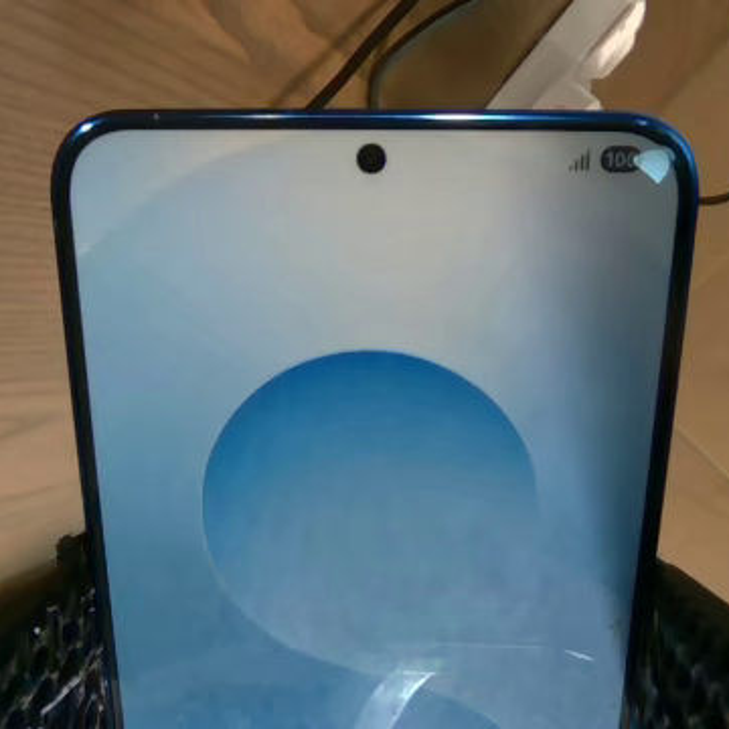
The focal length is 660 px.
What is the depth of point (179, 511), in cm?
8.5
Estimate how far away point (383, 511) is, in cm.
8.5
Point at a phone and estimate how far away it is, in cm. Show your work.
Position in the image: (373, 290)
Edges: (75, 420), (671, 420)
Apparent size = 671 - 75 = 596 px
True size: about 7.4 cm
Depth = focal length * true size / apparent size = 660 * 7.4 / 596 = 8.2 cm
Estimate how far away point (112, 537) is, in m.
0.085
